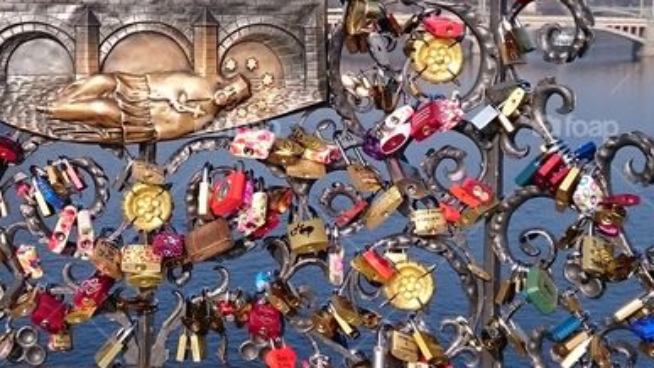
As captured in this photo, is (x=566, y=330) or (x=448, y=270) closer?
(x=566, y=330)

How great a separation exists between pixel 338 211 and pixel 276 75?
5.83 feet

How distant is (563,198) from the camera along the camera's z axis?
534 inches

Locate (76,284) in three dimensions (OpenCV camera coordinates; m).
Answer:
(-2.65, 1.07, 13.42)

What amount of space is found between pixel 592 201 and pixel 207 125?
404 centimetres

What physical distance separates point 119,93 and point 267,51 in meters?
1.63

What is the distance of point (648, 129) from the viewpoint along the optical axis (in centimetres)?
5932

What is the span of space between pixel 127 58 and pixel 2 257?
2.48 meters

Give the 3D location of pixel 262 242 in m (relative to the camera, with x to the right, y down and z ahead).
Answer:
(-0.69, 0.62, 13.68)

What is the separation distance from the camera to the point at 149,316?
44.9 feet

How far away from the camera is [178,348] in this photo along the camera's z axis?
13.7 m

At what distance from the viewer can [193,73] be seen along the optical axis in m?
13.1

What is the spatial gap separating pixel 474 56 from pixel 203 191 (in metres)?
4.63

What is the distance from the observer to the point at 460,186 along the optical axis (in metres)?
13.6

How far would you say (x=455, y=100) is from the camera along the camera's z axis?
13580 mm

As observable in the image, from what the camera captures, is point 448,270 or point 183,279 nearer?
point 183,279

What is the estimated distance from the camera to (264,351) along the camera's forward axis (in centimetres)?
1362

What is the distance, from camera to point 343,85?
13.6 m

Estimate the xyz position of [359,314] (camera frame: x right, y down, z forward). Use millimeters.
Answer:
(326, 1370, 13629)

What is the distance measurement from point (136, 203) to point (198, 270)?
14.5m
